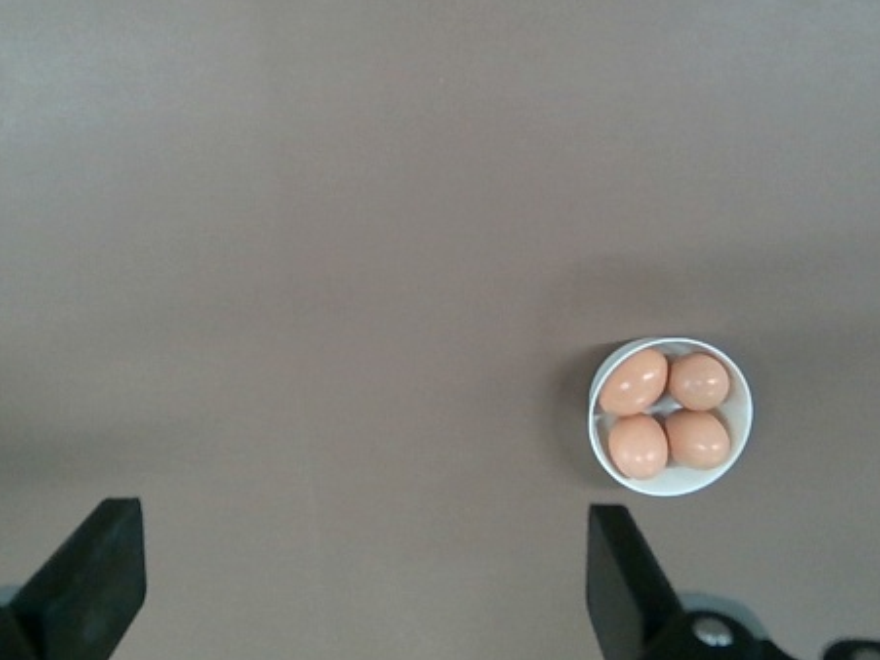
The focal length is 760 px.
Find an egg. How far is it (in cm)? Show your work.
Pixel: (633, 387)
Opposite edges: (608, 411), (663, 355)
Span in pixels = sqrt((663 - 608)^2 + (411 - 355)^2) = 78 px
Physical span: about 5.6 cm
Depth = focal length * physical span / span in pixels = 760 * 5.6 / 78 = 54.6 cm
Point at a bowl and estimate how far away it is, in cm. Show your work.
Pixel: (676, 481)
Opposite edges: (588, 415), (752, 415)
Span in pixels = 752 - 588 = 164 px
Physical span: about 11.6 cm
Depth = focal length * physical span / span in pixels = 760 * 11.6 / 164 = 53.8 cm
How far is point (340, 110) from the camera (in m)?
0.54
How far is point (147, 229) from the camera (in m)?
0.55
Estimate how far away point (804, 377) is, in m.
0.58
